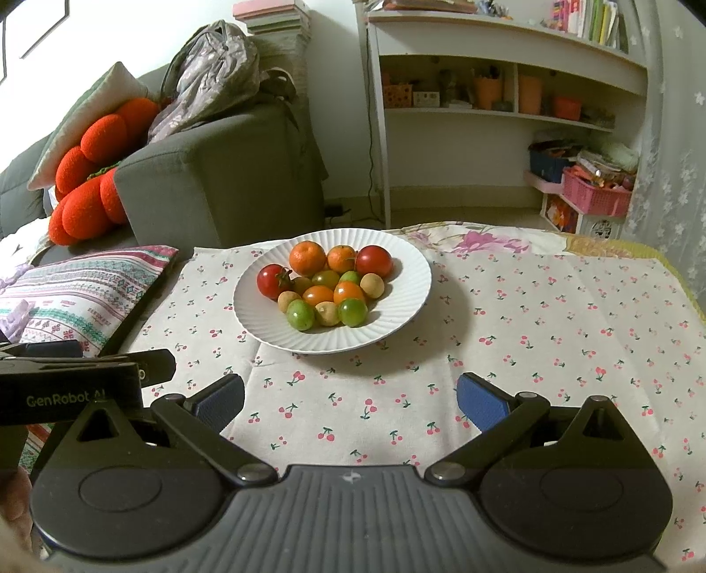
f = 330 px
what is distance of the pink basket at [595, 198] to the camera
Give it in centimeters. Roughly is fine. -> Its depth is about 84 cm.
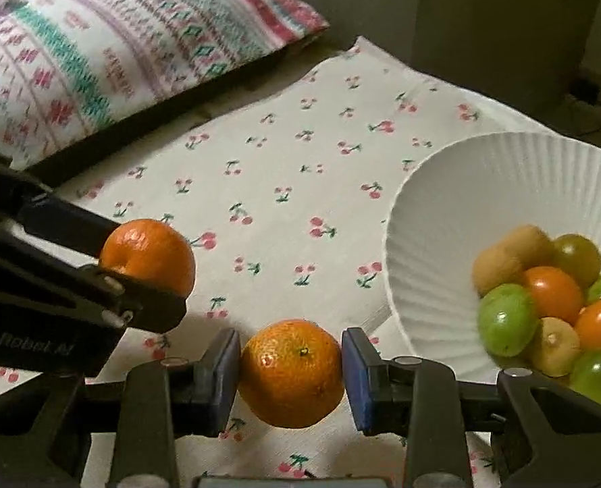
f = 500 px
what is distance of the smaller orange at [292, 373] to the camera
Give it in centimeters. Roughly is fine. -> Its depth is about 14 cm.
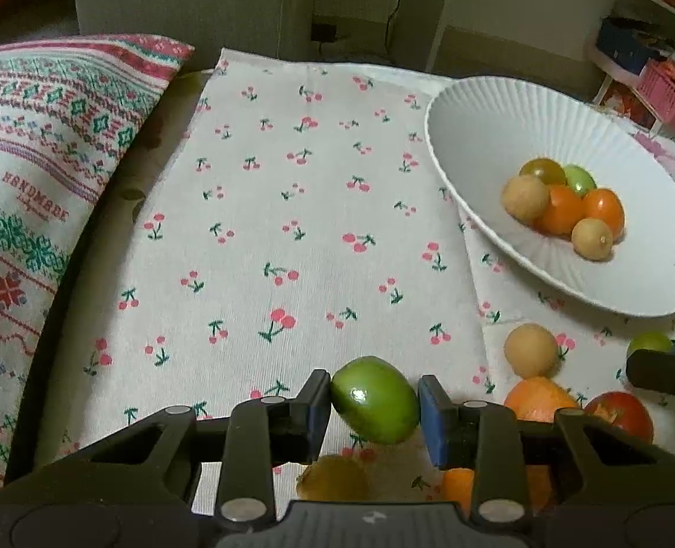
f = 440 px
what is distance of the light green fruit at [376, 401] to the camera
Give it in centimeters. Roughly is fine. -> Its depth is about 14 cm.
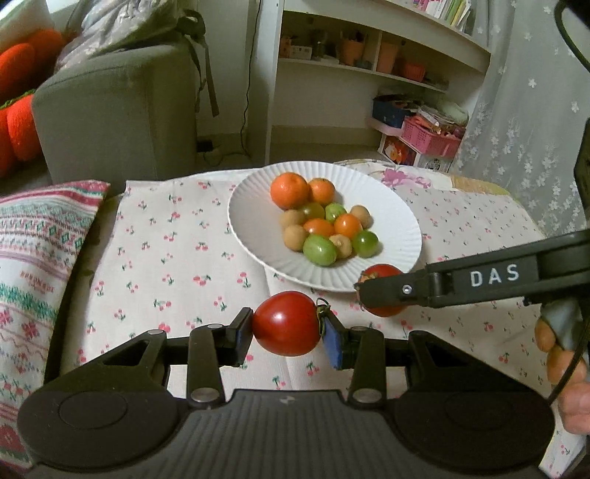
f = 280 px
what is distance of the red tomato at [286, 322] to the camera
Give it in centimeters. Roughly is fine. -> Its depth is about 13 cm.
